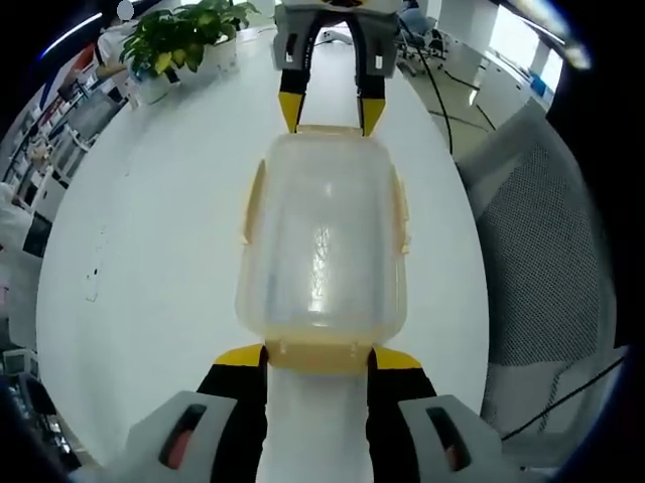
(1) Does pixel column 287, row 101 or the point near column 150, row 262 sit farther from the camera?
Solution: point near column 150, row 262
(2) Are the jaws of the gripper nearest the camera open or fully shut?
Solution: Open
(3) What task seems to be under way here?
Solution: Handling a plastic container with two grippers
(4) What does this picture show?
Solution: Two grippers with yellow tips are at opposite ends of a clear plastic container with yellowish edges on a white table, with green plants and an office-like room behind.
